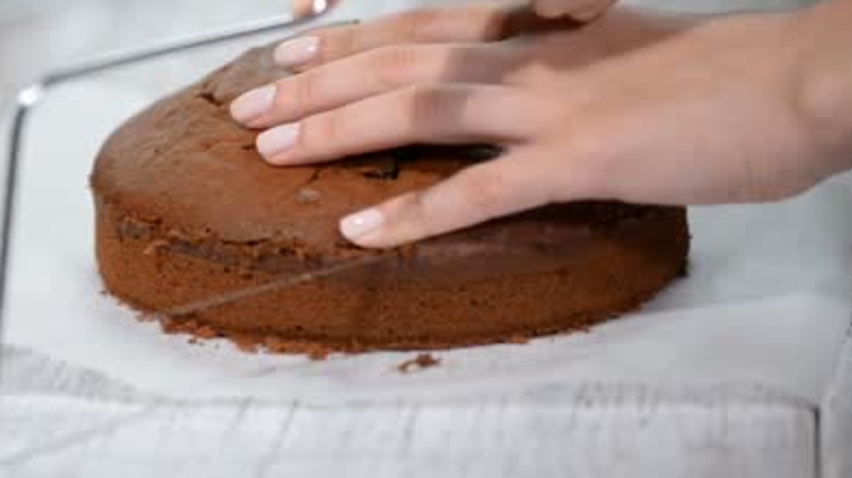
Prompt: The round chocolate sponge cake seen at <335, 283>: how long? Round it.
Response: Roughly 17cm.

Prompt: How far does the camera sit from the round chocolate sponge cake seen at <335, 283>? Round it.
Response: Somewhere near 85cm.

